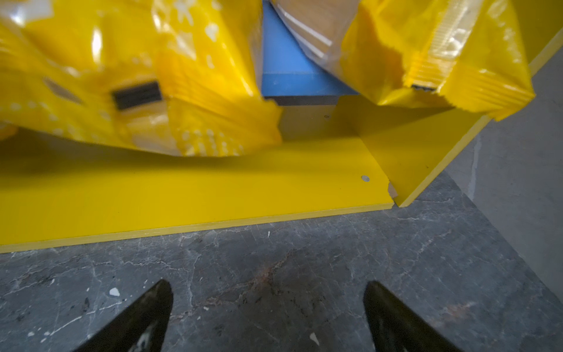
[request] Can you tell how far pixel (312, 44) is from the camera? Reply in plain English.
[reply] The depth of pixel (312, 44) is 10.8 cm.
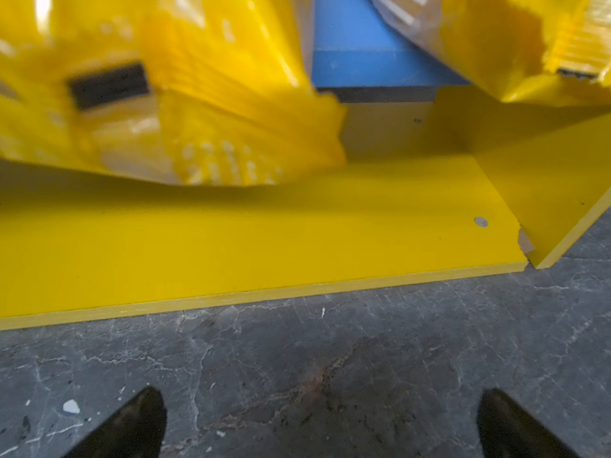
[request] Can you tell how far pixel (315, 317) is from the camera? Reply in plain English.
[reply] The depth of pixel (315, 317) is 20.1 cm.
